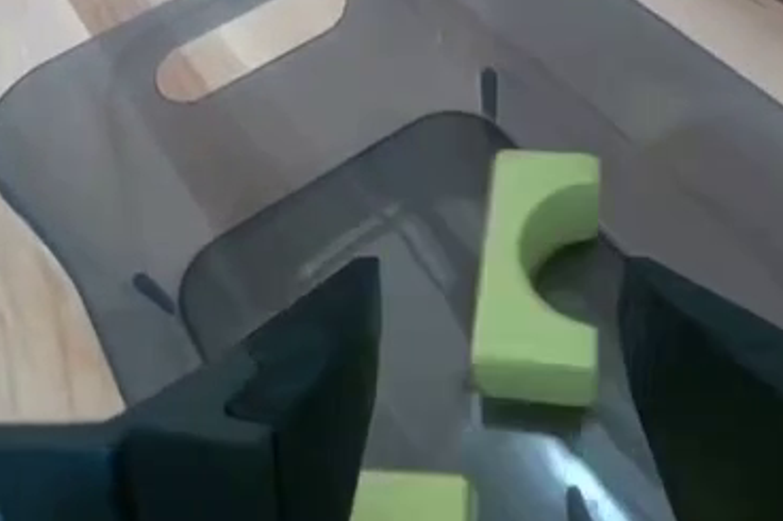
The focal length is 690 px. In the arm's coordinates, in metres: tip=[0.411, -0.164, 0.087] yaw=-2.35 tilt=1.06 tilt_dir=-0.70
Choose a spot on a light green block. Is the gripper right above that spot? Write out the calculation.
Light green block: at (411, 507)
Spot straight below the gripper: (524, 459)
Error right in the image ≈ -0.024 m
Error up in the image ≈ -0.018 m
Image right, in the arm's axes = (cos(yaw), sin(yaw)) = (cos(-2.35), sin(-2.35)) = (-0.703, -0.711)
Image up, in the arm's axes = (-sin(yaw), cos(yaw)) = (0.711, -0.703)
Move = error right × image right + error up × image up = -0.024 × (-0.703, -0.711) + (-0.018) × (0.711, -0.703) = (0.004, 0.030) m
Target = tip + move = (0.411, -0.164) + (0.004, 0.030) = (0.415, -0.134) m
Length of the move = √(0.004² + 0.030²) = 0.030 m
Lined up (within 0.02 m)? 0.030 ≥ 0.02, so no
